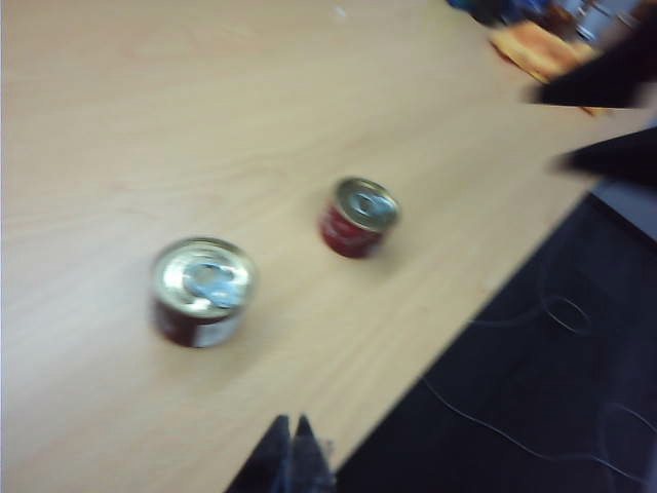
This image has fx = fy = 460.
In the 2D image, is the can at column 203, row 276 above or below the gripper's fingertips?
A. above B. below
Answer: A
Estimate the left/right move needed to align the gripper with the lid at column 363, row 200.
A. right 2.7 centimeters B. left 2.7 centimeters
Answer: A
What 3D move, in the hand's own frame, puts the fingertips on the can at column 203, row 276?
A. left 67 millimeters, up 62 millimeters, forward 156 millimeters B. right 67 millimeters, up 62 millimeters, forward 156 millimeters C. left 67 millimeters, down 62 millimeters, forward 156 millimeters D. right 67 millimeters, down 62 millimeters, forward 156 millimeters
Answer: C
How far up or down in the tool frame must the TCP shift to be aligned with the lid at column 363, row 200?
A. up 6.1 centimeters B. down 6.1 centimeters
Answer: B
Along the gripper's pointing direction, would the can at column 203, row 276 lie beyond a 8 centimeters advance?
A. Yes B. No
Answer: A
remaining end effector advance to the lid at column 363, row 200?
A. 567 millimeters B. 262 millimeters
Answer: B
